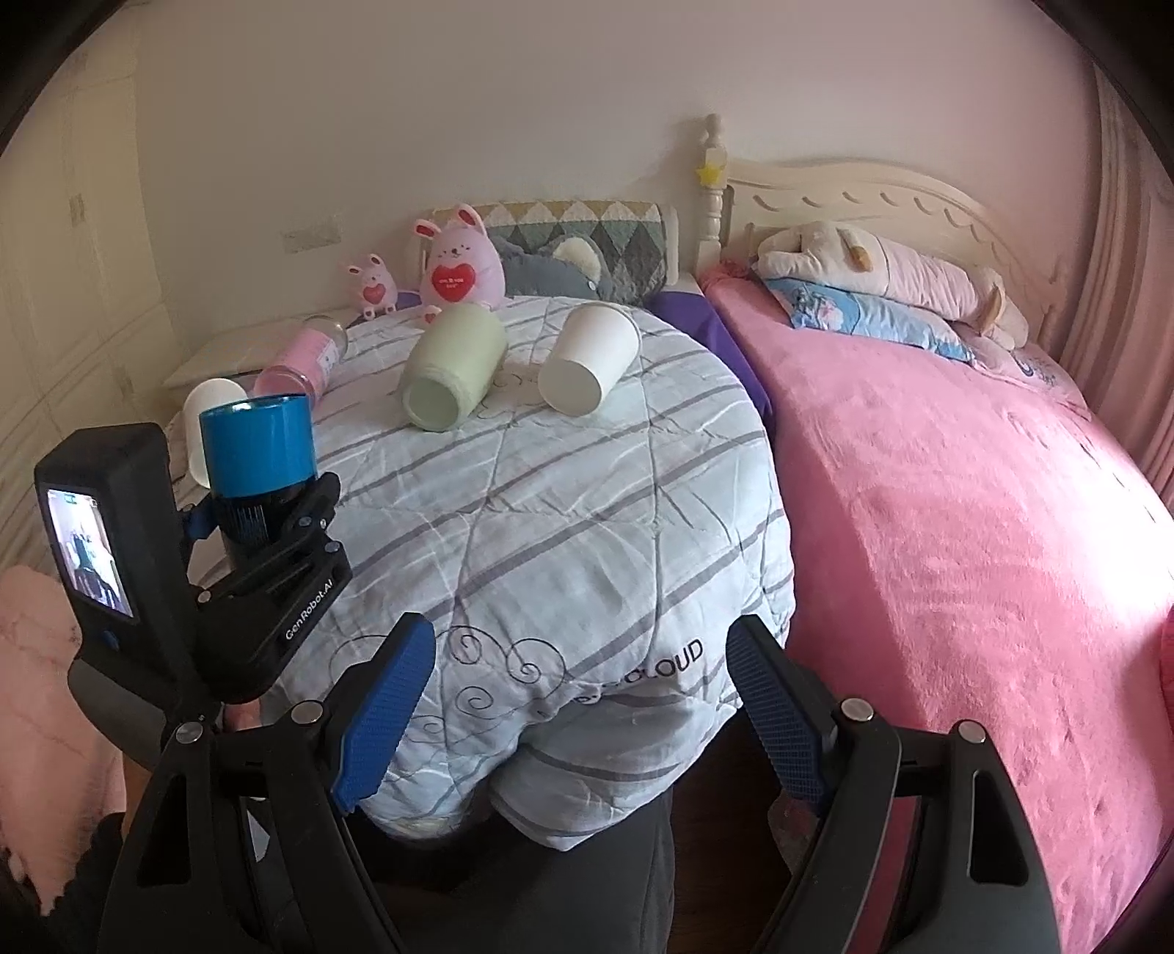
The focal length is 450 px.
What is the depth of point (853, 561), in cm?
46.3
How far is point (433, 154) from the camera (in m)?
1.017
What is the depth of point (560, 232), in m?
1.036
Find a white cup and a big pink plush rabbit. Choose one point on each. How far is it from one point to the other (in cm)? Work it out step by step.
White cup: pixel (596, 346), depth: about 33.4 cm
Big pink plush rabbit: pixel (462, 269), depth: about 49.3 cm
Difference in the image plane: about 22.9 cm
Depth difference = 49.3 - 33.4 = 15.9 cm
Straight-line distance = sqrt(difference in the image plane^2 + depth difference^2) = sqrt(22.9^2 + 15.9^2) = 27.9 cm
